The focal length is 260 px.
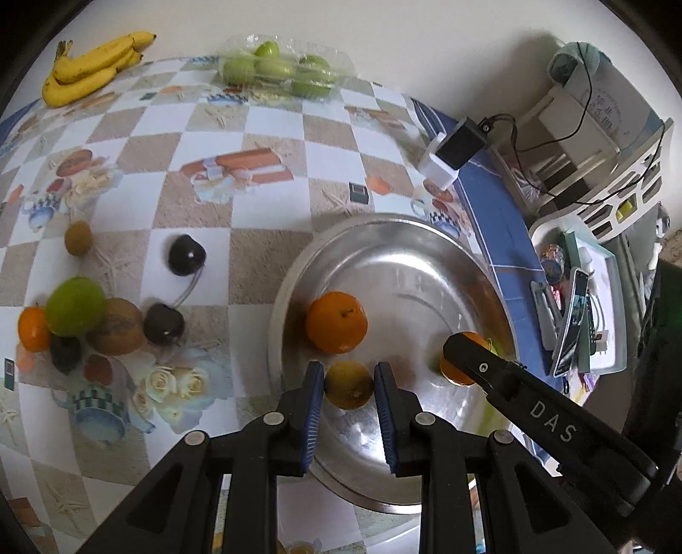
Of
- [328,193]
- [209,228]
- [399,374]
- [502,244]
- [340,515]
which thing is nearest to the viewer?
[340,515]

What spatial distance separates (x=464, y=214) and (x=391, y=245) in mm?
171

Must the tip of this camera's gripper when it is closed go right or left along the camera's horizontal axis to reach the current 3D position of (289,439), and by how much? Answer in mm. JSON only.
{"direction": "left", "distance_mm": 17}

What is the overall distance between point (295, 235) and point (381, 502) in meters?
0.205

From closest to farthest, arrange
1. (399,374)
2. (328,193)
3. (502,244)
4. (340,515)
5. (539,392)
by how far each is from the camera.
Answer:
1. (539,392)
2. (340,515)
3. (399,374)
4. (328,193)
5. (502,244)

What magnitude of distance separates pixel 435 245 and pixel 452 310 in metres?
0.066

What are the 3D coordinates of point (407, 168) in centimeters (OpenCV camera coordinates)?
(8.1, -17.0, 30.3)

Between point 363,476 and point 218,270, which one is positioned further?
point 218,270

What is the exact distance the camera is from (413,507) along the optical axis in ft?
0.432

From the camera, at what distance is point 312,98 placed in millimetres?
284

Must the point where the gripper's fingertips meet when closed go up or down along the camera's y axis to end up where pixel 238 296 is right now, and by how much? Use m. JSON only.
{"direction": "up", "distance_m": 0.038}

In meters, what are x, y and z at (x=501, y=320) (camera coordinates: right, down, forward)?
(0.162, 0.021, 0.237)

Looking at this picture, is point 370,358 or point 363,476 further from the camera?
point 370,358

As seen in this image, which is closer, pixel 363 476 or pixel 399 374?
pixel 363 476

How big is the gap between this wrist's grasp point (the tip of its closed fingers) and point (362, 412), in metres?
0.068

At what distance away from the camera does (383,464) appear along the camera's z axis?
16.8 centimetres

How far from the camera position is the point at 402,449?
6.7 cm

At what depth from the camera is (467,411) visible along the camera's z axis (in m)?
0.215

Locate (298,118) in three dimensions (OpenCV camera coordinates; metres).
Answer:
(-0.057, -0.220, 0.258)

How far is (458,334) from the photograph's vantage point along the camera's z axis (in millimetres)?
154

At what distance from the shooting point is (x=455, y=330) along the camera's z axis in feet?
0.787

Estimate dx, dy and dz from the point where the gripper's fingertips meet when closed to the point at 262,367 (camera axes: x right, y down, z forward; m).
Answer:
(-0.054, 0.010, 0.033)

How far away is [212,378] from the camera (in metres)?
0.147

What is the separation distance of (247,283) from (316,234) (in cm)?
7.2

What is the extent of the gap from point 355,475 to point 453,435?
11.1 centimetres

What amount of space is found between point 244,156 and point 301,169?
2.29 inches

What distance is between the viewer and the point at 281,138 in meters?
0.235
